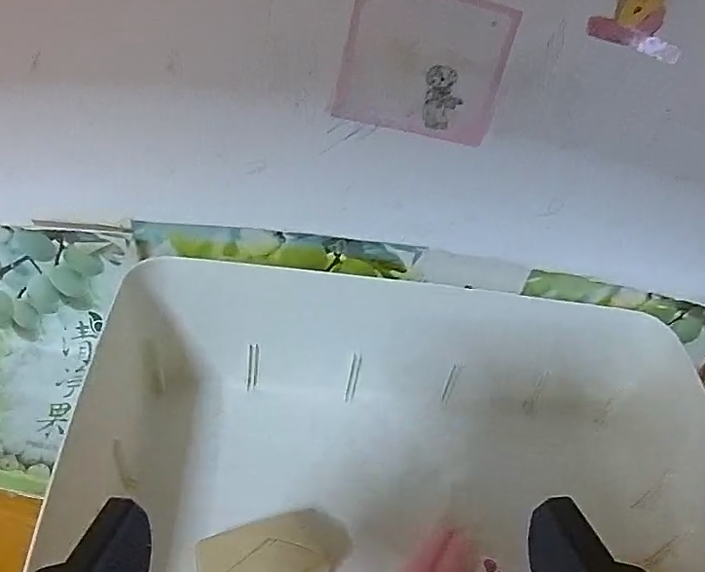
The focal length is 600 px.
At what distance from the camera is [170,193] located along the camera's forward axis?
0.955 ft

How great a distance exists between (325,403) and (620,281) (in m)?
0.190

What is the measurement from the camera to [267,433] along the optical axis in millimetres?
329

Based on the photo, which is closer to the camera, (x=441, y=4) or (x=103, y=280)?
(x=441, y=4)

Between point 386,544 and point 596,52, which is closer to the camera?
point 596,52

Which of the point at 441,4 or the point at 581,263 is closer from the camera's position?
the point at 441,4

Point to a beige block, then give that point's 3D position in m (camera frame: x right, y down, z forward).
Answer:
(270, 570), at (-0.036, 0.125, 0.240)

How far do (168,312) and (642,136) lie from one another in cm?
26.6

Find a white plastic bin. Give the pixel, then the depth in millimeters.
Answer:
[703,400], 282 millimeters

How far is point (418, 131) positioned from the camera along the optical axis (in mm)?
274

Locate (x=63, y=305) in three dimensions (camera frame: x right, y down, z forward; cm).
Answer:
(-17.4, 0.9, 33.1)

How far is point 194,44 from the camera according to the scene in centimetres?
24.6

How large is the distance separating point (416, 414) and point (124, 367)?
0.573ft

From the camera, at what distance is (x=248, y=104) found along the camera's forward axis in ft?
0.868

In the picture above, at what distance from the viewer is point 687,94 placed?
254mm

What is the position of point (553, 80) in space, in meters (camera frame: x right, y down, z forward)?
(0.093, -0.097, 0.256)

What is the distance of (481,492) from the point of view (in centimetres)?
31.9

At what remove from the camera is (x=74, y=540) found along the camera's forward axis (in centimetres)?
19.8

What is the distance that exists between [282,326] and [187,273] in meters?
0.061
